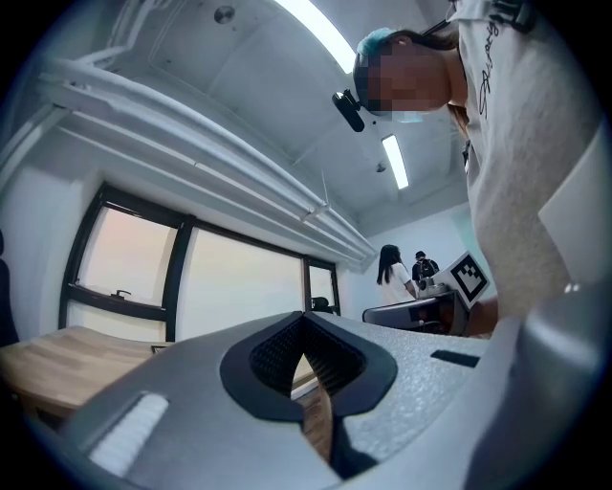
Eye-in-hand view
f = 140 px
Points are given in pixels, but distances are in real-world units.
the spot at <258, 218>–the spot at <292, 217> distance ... 1.4 feet
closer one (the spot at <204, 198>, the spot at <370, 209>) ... the spot at <204, 198>
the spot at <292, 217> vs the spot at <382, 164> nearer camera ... the spot at <292, 217>
